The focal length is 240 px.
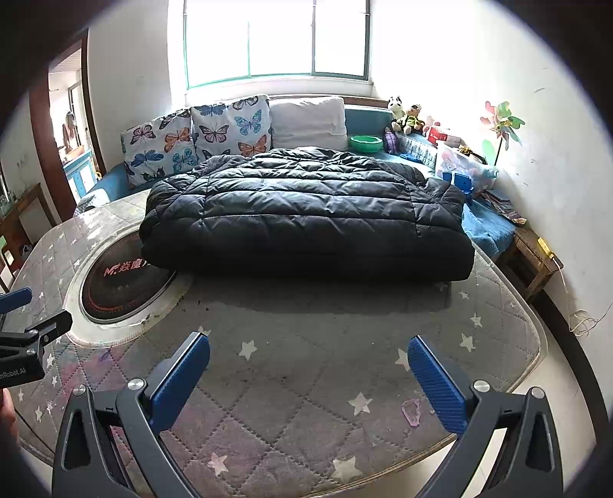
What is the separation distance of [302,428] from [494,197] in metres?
1.48

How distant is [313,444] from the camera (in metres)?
0.15

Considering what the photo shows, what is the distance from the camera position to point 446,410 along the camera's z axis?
0.06 m

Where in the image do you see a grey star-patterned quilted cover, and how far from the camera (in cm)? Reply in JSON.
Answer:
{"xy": [307, 383], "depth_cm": 18.9}

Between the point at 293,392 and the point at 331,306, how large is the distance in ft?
0.33

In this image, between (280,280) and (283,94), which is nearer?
(280,280)

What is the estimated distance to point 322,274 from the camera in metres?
0.25

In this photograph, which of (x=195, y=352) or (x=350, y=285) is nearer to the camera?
(x=195, y=352)

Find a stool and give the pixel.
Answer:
(533, 261)

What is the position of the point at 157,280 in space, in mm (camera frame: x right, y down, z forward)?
(-209, 27, 281)

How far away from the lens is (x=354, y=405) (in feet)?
0.56

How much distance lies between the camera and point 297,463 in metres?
0.14

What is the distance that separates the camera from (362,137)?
5.528ft

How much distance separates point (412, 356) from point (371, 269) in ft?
0.48

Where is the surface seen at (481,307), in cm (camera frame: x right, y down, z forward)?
(22.2, 5.8, 23.5)

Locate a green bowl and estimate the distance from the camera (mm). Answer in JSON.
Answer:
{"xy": [366, 144], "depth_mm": 1572}

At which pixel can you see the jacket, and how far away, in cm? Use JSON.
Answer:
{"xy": [307, 215], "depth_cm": 23.9}

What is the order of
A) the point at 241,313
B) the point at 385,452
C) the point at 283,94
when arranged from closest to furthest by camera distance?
the point at 385,452 → the point at 241,313 → the point at 283,94

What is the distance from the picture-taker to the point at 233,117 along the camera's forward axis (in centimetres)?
136.9

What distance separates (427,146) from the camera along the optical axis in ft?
4.62

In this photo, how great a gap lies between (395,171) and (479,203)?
1.07 m
